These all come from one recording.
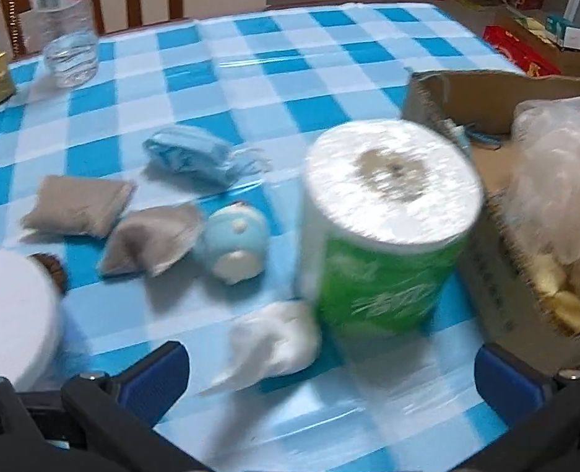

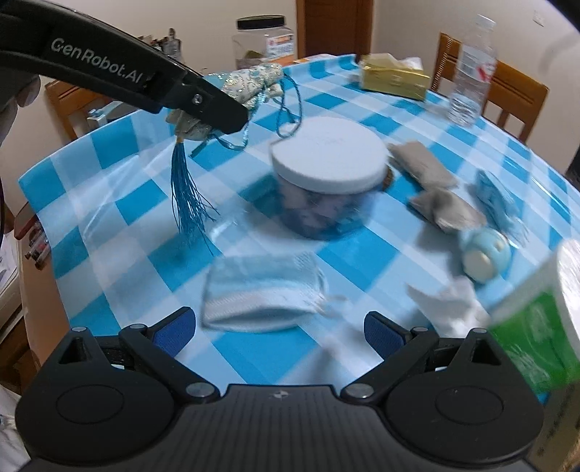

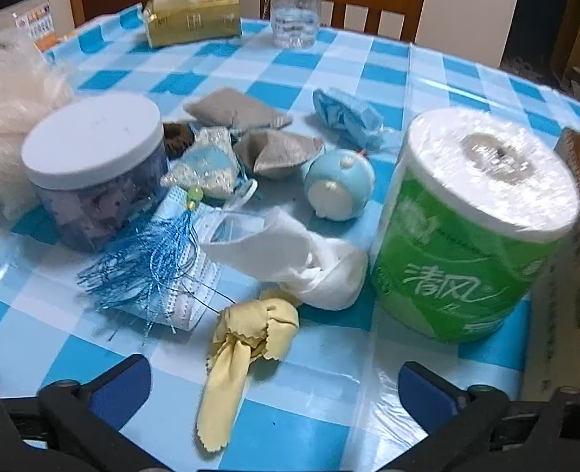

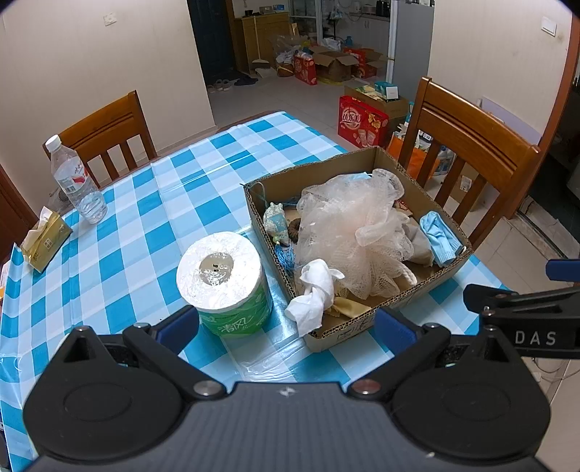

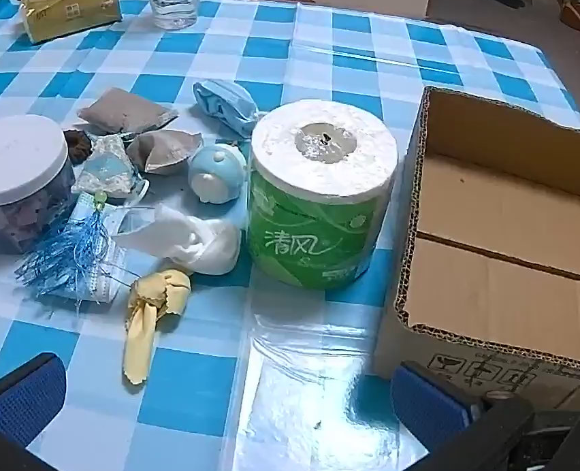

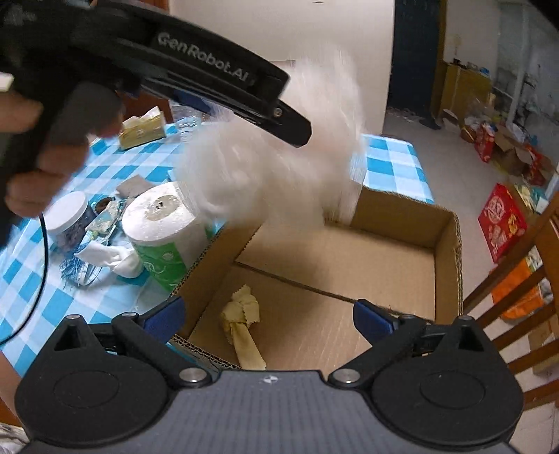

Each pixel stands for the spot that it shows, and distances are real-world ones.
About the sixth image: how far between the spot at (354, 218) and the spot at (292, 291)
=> 13.1 centimeters
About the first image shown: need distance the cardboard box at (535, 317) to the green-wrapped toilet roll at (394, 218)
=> 9.7 centimeters
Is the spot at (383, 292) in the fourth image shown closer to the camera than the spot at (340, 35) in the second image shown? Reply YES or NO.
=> YES
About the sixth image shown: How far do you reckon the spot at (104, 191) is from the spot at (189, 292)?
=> 39.6 centimeters
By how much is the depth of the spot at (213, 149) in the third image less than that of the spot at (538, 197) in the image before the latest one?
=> 16.7 centimeters
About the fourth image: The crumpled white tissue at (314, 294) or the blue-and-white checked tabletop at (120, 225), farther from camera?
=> the blue-and-white checked tabletop
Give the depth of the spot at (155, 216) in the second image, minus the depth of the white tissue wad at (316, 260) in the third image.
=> 5.0 centimeters
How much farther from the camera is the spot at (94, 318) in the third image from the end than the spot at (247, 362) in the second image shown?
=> 17.3 centimeters
